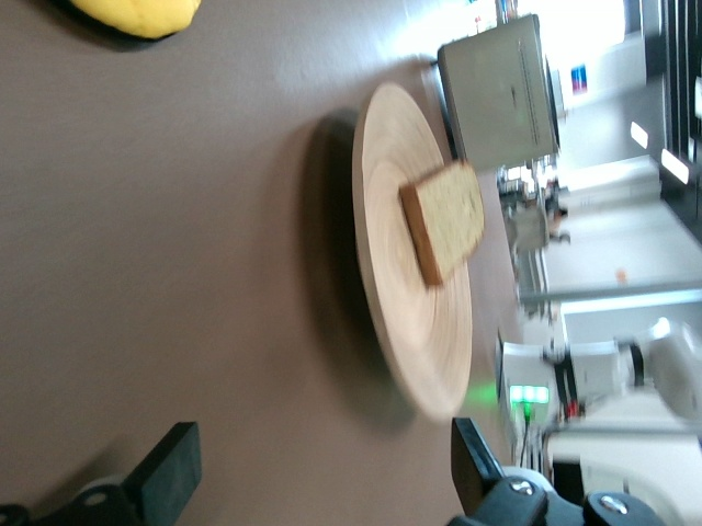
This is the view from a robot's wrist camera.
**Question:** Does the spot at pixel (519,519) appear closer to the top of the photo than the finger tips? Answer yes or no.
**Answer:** No.

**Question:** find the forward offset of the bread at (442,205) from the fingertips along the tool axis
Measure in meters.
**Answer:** Estimated 0.286 m.

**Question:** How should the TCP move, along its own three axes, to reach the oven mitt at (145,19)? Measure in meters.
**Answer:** The gripper should go 0.071 m to the left, 0.158 m up and 0.013 m forward.

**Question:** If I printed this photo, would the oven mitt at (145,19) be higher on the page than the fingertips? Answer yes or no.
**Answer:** Yes.

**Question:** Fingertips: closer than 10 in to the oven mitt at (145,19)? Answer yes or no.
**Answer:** Yes

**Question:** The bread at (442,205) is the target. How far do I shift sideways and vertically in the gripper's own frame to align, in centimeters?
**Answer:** To center the bread at (442,205) on the tool axis, the gripper moves 10.1 cm to the right and 10.2 cm up.

